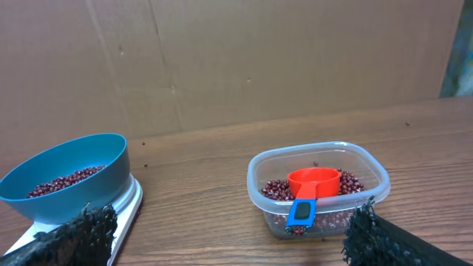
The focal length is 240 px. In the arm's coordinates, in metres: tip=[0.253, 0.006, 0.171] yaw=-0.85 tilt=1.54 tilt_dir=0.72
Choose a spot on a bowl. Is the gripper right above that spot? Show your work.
Bowl: pixel (337, 154)
Going straight down, the gripper lands: below the picture
Error right in the picture ≈ 0.127 m
Error up in the picture ≈ 0.219 m
Picture right, in the arm's axes = (cos(yaw), sin(yaw)) = (cos(-0.85), sin(-0.85)) = (0.660, -0.751)
Picture up, in the arm's axes = (-sin(yaw), cos(yaw)) = (0.751, 0.660)
Move = error right * picture right + error up * picture up = 0.127 * (0.660, -0.751) + 0.219 * (0.751, 0.660) = (0.248, 0.049) m
New position = tip + move = (0.253, 0.006) + (0.248, 0.049) = (0.501, 0.055) m
Length of the move = sqrt(0.248^2 + 0.049^2) = 0.253 m
Lined up (within 0.02 m)? 0.253 >= 0.02, so no
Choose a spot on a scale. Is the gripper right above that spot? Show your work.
Scale: pixel (127, 202)
Going straight down, the gripper lands: below the picture
Error right in the picture ≈ -0.187 m
Error up in the picture ≈ 0.204 m
Picture right, in the arm's axes = (cos(yaw), sin(yaw)) = (cos(-0.85), sin(-0.85)) = (0.660, -0.751)
Picture up, in the arm's axes = (-sin(yaw), cos(yaw)) = (0.751, 0.660)
Move = error right * picture right + error up * picture up = -0.187 * (0.660, -0.751) + 0.204 * (0.751, 0.660) = (0.030, 0.275) m
New position = tip + move = (0.253, 0.006) + (0.030, 0.275) = (0.283, 0.281) m
Length of the move = sqrt(0.030^2 + 0.275^2) = 0.277 m
Lined up (within 0.02 m)? 0.277 >= 0.02, so no
